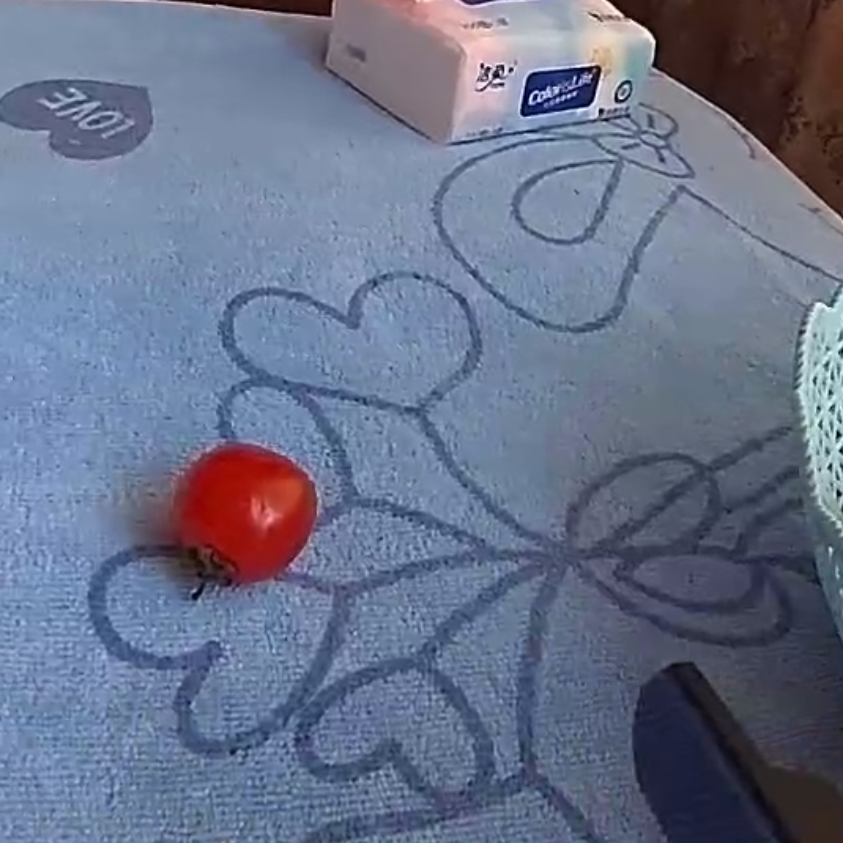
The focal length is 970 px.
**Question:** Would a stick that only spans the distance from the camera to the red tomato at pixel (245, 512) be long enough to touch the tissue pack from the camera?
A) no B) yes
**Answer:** A

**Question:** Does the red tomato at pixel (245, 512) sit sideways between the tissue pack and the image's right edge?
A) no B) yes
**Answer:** A

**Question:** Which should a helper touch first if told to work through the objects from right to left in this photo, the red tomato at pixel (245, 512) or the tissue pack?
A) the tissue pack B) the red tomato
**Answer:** A

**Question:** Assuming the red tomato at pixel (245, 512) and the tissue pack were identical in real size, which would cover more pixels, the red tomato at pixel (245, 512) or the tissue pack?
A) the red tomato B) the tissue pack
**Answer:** A

